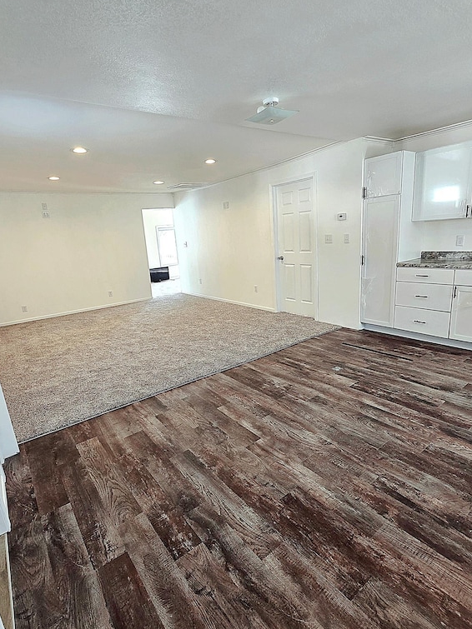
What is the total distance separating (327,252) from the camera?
15.6 ft

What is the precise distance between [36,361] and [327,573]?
3943 millimetres

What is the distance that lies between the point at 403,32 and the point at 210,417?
264 centimetres

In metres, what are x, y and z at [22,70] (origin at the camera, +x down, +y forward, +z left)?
(-1.36, 1.91, 1.19)

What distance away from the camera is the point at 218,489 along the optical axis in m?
1.88

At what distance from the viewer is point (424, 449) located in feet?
6.93

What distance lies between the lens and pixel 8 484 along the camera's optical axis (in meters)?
2.03

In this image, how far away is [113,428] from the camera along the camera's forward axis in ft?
8.41

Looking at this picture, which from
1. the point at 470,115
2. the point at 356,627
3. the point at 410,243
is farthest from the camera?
the point at 410,243

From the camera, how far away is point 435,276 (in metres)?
3.72

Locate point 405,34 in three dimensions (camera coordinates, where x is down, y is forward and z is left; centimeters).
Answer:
(-148, 183, -90)

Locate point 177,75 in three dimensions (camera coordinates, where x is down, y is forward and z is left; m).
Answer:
(-1.45, 2.09, 0.36)

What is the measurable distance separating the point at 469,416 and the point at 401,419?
48 centimetres

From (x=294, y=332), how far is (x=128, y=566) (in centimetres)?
350

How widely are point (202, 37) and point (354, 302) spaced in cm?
354

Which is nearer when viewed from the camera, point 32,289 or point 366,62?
point 366,62

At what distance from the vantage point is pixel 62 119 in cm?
276

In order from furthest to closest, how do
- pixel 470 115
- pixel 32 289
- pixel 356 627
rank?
pixel 32 289 → pixel 470 115 → pixel 356 627

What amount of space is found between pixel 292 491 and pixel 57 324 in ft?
17.8

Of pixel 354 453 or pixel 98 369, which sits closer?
pixel 354 453

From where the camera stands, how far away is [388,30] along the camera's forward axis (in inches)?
70.1

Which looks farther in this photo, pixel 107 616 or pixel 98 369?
pixel 98 369

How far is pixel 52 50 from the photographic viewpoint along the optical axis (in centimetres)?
174
